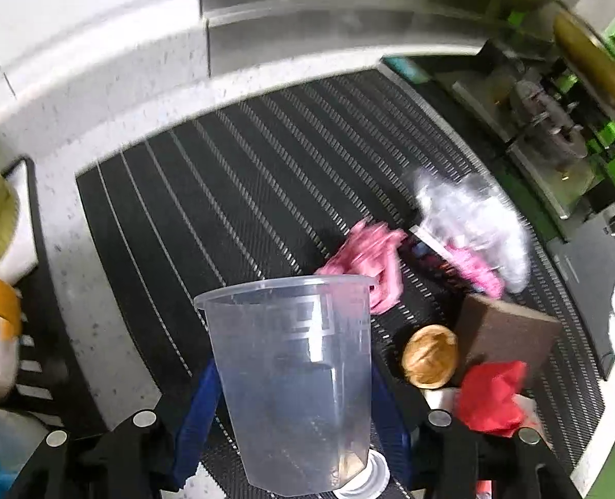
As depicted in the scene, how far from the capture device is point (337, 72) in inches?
10.73

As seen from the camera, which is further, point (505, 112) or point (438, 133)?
point (505, 112)

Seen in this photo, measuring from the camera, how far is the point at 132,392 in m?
0.138

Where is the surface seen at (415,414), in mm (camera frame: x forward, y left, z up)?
(75, -30, -45)

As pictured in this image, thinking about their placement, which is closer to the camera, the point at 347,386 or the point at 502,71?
the point at 347,386

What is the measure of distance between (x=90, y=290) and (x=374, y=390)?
16.4 centimetres

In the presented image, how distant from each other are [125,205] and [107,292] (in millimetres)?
58

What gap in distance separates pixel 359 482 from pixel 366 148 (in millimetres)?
225

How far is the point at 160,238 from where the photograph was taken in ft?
0.576

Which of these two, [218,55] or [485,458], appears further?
[218,55]

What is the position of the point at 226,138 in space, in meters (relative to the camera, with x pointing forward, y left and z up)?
(0.215, 0.057, 0.081)

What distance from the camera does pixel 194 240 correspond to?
0.586ft

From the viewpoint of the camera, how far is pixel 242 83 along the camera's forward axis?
0.245 meters

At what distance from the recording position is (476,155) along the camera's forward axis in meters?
0.260

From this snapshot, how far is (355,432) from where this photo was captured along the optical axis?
91 mm

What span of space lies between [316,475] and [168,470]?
0.051m

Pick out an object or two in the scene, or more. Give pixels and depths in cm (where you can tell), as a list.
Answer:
- white lid (363, 484): 13.4 cm
- clear plastic cup (289, 384)

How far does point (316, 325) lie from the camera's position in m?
0.088
